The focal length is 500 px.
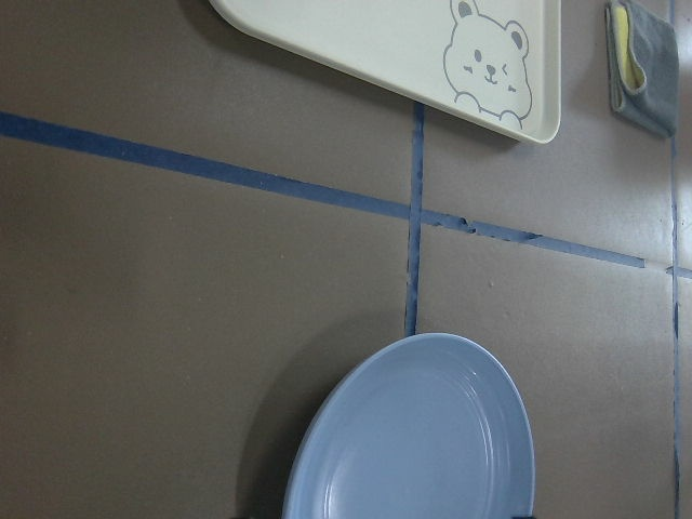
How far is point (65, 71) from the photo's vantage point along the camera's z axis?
8.71 inches

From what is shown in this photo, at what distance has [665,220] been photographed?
55.6 centimetres

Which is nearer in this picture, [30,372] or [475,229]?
[30,372]

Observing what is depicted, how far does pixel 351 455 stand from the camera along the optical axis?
292mm

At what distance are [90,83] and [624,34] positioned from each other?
1.678 feet

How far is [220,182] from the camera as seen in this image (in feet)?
0.85

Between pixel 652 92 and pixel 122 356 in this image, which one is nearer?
pixel 122 356

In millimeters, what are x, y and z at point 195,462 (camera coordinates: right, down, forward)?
(-74, 97, 245)

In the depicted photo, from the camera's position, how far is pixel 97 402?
8.75 inches

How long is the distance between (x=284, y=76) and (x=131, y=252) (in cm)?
13.1

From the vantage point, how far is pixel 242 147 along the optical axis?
0.27m

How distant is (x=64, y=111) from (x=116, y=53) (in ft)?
0.12

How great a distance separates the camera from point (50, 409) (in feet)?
0.69

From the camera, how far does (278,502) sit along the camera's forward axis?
0.883 ft

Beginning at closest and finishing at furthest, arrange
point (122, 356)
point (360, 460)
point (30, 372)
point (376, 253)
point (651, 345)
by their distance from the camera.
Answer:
point (30, 372), point (122, 356), point (360, 460), point (376, 253), point (651, 345)

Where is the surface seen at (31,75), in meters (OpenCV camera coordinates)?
(-0.135, -0.080, 0.214)

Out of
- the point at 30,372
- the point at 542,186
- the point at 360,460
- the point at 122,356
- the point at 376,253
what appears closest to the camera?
the point at 30,372

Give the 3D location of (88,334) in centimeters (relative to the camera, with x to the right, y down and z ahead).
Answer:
(-11.4, 3.2, 22.1)

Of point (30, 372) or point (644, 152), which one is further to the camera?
point (644, 152)

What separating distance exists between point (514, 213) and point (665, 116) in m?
0.29

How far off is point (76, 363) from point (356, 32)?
0.796 ft

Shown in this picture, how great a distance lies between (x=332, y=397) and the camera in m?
0.26

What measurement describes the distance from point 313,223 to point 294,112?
0.209 feet
